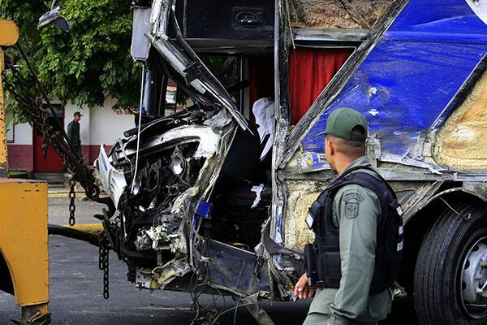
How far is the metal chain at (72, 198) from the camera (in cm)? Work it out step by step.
Edges: (72, 176), (71, 226)
Physical size ≈ 38.2 cm
Size in pixels = √((72 − 71)² + (226 − 176)²) = 50 px
Focal length ≈ 1760 px
Depth = focal length × physical size ÷ size in pixels = 1760 × 38.2 ÷ 50 = 1344.6 cm
